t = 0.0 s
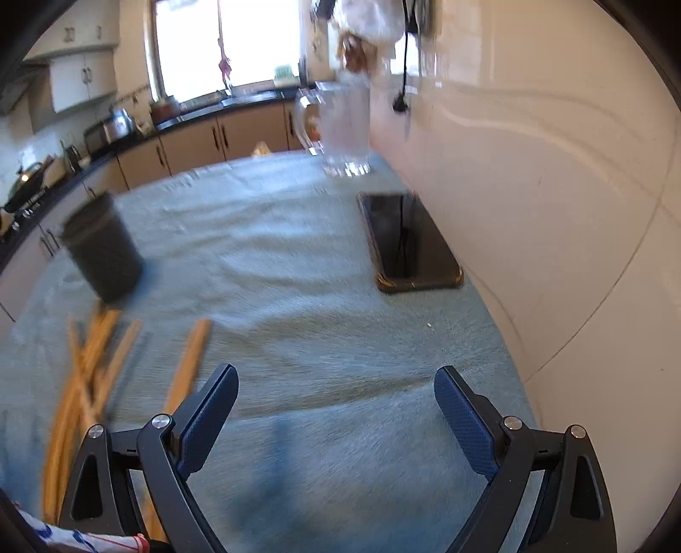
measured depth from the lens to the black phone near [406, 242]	24 centimeters
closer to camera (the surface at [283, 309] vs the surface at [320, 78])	The surface at [283, 309]
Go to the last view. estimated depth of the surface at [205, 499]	10 centimeters
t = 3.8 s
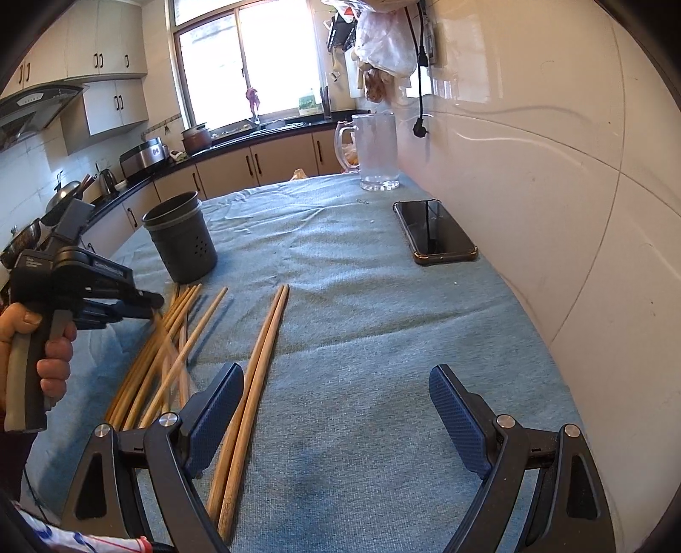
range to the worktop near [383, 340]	20 centimeters
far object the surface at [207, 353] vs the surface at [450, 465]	The surface at [207, 353]
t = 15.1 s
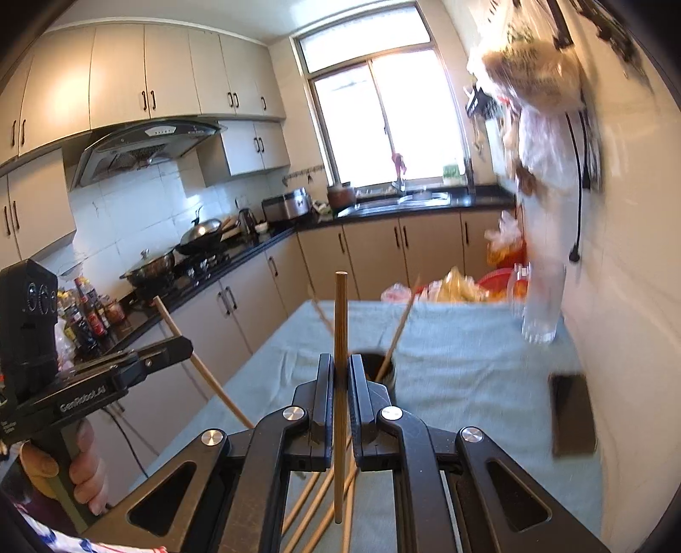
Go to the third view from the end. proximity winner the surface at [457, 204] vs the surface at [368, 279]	The surface at [368, 279]
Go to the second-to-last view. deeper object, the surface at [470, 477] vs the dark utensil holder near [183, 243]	The dark utensil holder near [183, 243]
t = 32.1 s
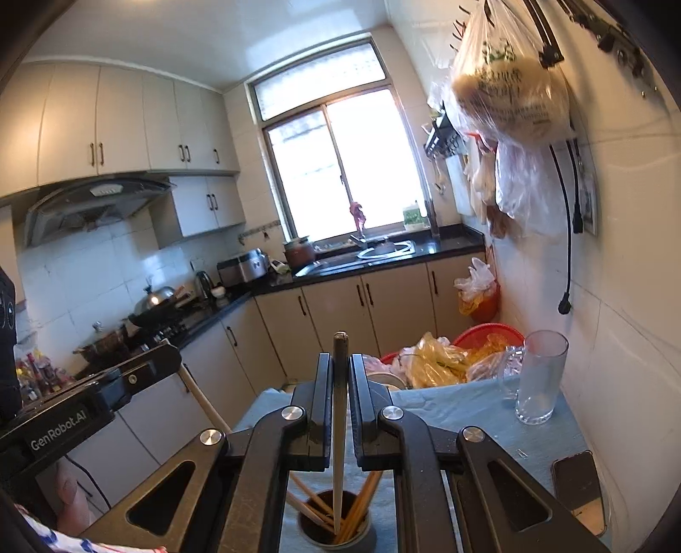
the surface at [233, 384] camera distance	133 centimeters
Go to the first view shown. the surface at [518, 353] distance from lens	29 centimeters
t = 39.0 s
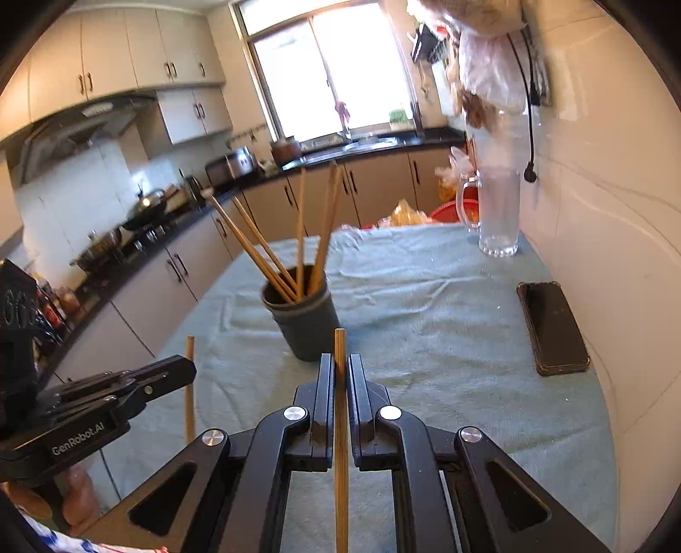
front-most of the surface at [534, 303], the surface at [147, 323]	The surface at [534, 303]
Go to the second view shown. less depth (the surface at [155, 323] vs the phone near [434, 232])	The surface at [155, 323]
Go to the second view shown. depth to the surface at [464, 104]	37 centimeters
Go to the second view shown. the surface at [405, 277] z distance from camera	26 centimeters
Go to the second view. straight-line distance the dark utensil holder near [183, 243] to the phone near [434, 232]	31 centimeters
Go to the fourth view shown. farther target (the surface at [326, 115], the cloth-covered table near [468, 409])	The surface at [326, 115]
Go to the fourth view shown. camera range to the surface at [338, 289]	149 centimeters
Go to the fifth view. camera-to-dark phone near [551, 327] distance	25 centimeters
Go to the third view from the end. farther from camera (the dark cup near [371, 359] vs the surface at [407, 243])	The surface at [407, 243]
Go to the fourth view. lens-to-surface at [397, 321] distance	147 centimeters
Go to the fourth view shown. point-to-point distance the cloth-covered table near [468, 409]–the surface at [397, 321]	106 centimeters
